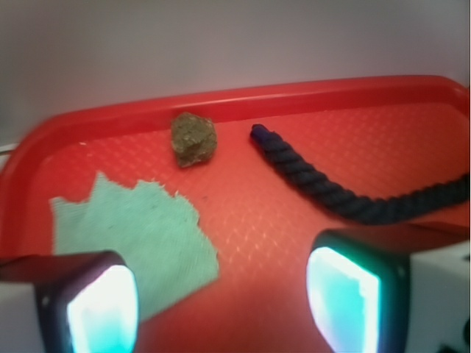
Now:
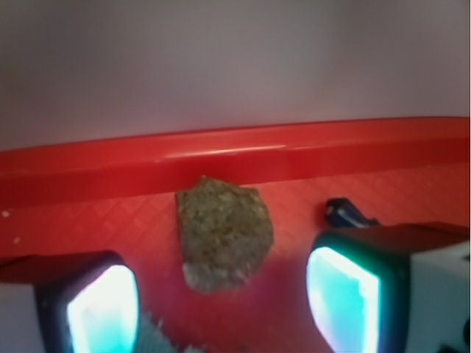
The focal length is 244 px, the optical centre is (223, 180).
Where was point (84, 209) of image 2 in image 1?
[128, 138]
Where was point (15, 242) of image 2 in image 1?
[92, 155]
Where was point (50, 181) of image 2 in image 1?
[112, 123]
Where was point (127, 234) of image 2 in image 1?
[150, 148]
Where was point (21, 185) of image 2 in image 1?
[96, 126]
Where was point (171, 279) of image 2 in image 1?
[173, 168]
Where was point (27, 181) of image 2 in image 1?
[100, 123]
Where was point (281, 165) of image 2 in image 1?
[230, 112]
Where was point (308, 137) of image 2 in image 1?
[243, 96]
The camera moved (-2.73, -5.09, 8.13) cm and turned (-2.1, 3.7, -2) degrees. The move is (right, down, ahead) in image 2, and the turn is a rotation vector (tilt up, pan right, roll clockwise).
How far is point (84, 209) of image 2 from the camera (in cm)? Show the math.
In image 1: (128, 138)
Lens distortion: small
Corrected for the turn = (128, 138) rotated by (2.1, -3.7, 2) degrees = (110, 124)
Parallax in y = 124 - 209 = -85 px
Pixels from centre = 124 - 180 = -56 px
Depth = (focal length × move down - pixels from centre × move ahead) / parallax = (244 × (-5.09) - (-56) × 8.13) / (-85) = (-1241.96 - (-455.28)) / (-85) = -786.68 / (-85) = 9.3 cm
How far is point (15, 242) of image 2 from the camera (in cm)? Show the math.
In image 1: (92, 155)
Lens distortion: too large to triangulate
Depth ≈ 8.5 cm
